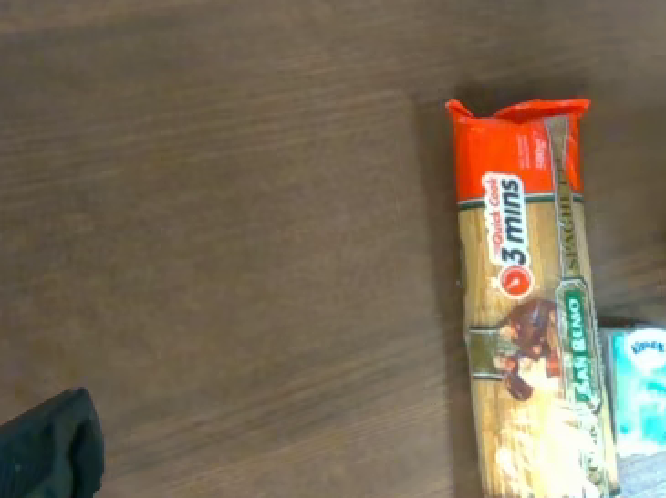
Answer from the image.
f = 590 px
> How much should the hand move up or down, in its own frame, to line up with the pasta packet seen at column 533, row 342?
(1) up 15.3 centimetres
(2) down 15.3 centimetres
2
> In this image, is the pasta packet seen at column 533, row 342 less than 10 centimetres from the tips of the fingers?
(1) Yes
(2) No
2
